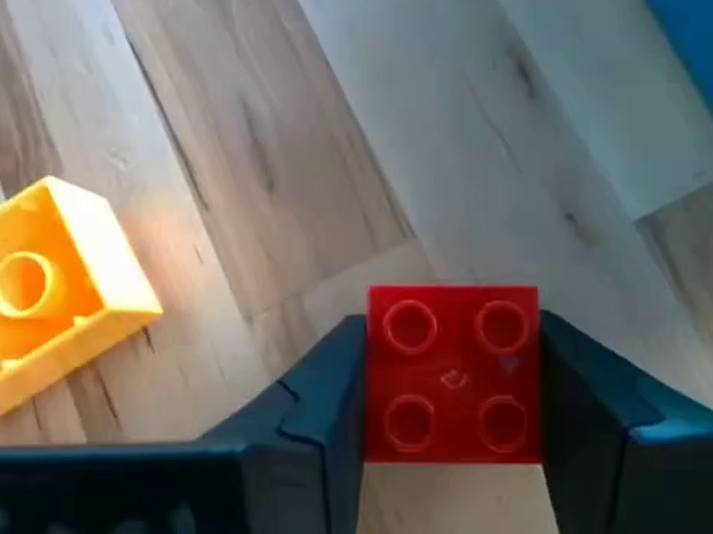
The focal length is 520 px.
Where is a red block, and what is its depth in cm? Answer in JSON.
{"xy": [453, 333], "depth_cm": 9.4}
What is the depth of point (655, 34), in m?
0.121
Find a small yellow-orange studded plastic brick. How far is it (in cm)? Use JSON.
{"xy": [26, 293], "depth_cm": 10.4}
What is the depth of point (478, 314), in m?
0.093
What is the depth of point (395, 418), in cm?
9.3
